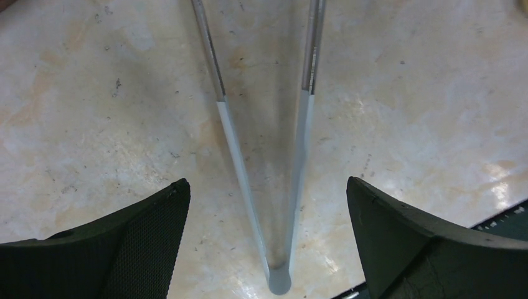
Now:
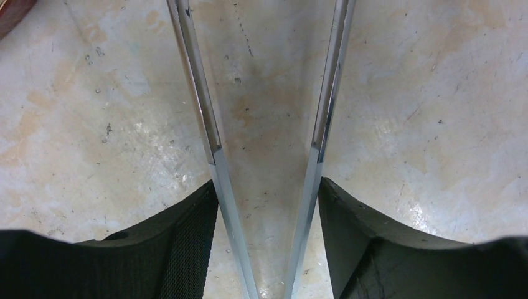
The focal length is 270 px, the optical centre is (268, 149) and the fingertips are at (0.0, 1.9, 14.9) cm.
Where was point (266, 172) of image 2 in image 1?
[260, 115]
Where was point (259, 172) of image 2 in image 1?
[254, 116]
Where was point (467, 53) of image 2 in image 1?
[418, 3]
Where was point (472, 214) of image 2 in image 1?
[434, 144]
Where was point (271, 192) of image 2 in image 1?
[266, 134]
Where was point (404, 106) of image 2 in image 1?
[372, 50]
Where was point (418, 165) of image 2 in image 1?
[388, 102]
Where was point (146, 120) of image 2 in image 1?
[151, 73]
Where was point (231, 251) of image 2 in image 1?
[234, 194]
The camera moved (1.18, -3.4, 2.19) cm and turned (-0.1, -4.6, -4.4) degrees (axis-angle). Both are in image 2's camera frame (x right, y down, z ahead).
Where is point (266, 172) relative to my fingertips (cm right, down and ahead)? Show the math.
In image 1: (260, 115)
Lens distortion: small
Corrected for the turn = (260, 115) rotated by (0.1, 4.6, 4.4) degrees = (284, 115)
Shift in y = 115 - 172 = -57 px
Pixels from centre = 115 - 149 = -34 px
Depth = (focal length × move down - pixels from centre × move ahead) / shift = (270 × (-3.4) - (-34) × 2.19) / (-57) = (-918 - (-74.46)) / (-57) = -843.54 / (-57) = 14.8 cm
Right of the camera = (x - centre x) × depth / focal length = (266 - 268) × 14.8 / 270 = -0.1 cm
Down from the camera = (y - centre y) × depth / focal length = (172 - 149) × 14.8 / 270 = 1.3 cm
From the fingertips = (right, down, depth) - fingertips = (-0.1, 1.3, 14.8) - (0.0, 1.9, 14.9) = (-0.1, -0.6, -0.1) cm
Between the fingers? yes
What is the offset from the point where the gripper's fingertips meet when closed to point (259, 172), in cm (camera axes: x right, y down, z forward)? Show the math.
In image 1: (254, 116)
Lens distortion: small
Corrected for the turn = (254, 116) rotated by (0.1, 4.6, 4.4) degrees = (278, 115)
Shift in y = 115 - 172 = -57 px
Pixels from centre = 115 - 149 = -34 px
Depth = (focal length × move down - pixels from centre × move ahead) / shift = (270 × (-3.4) - (-34) × 2.19) / (-57) = (-918 - (-74.46)) / (-57) = -843.54 / (-57) = 14.8 cm
Right of the camera = (x - centre x) × depth / focal length = (259 - 268) × 14.8 / 270 = -0.5 cm
Down from the camera = (y - centre y) × depth / focal length = (172 - 149) × 14.8 / 270 = 1.3 cm
From the fingertips = (right, down, depth) - fingertips = (-0.5, 1.3, 14.8) - (0.0, 1.9, 14.9) = (-0.5, -0.6, -0.1) cm
Between the fingers? yes
